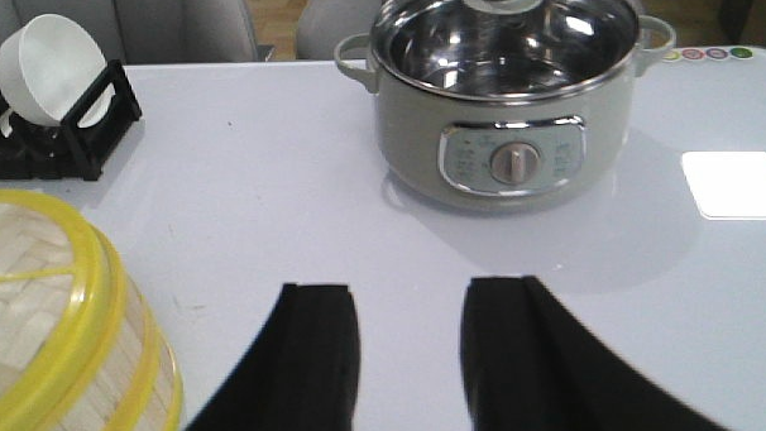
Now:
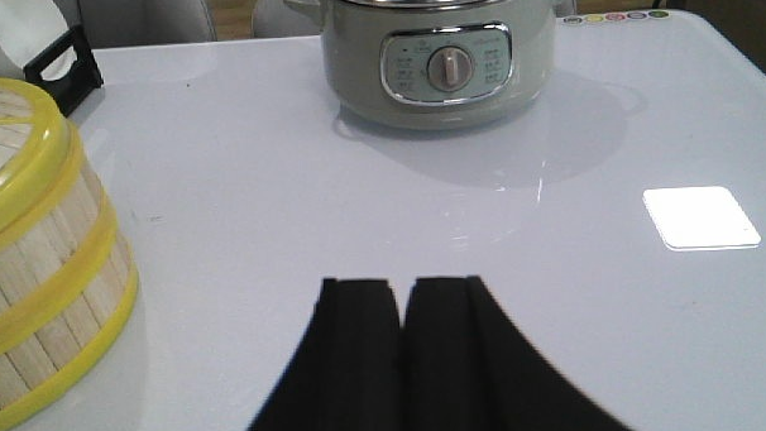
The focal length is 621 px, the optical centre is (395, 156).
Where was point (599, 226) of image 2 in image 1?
[672, 362]
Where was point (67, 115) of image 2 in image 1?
[107, 154]
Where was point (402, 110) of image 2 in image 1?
[459, 195]
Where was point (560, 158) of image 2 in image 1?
[629, 257]
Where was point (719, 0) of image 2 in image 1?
out of view
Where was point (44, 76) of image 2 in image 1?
[82, 124]
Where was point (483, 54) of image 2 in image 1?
[553, 149]
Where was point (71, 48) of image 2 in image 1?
[109, 86]
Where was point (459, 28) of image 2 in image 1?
[528, 124]
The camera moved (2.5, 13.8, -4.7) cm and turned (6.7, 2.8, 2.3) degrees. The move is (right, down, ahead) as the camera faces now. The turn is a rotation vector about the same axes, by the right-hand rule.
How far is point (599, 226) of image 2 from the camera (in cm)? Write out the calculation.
In image 1: (672, 362)
Lens distortion: small
Corrected for the turn = (672, 362) rotated by (-6.7, -2.8, -2.3) degrees = (658, 430)
Shift in y = 430 − 226 = 204 px
Pixels from centre = 430 − 156 = 274 px
Depth = (focal length × move down − pixels from centre × move ahead) ÷ shift = (621 × 13.8 − 274 × (-4.7)) ÷ 204 = (8569.8 − (-1287.8)) ÷ 204 = 9857.6 ÷ 204 = 48.3 cm
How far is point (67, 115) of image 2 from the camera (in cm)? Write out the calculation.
In image 1: (107, 154)
Lens distortion: small
Corrected for the turn = (107, 154) rotated by (-6.7, -2.8, -2.3) degrees = (68, 240)
Shift in y = 240 − 115 = 125 px
Pixels from centre = 240 − 156 = 84 px
Depth = (focal length × move down − pixels from centre × move ahead) ÷ shift = (621 × 13.8 − 84 × (-4.7)) ÷ 125 = (8569.8 − (-394.8)) ÷ 125 = 8964.6 ÷ 125 = 71.7 cm
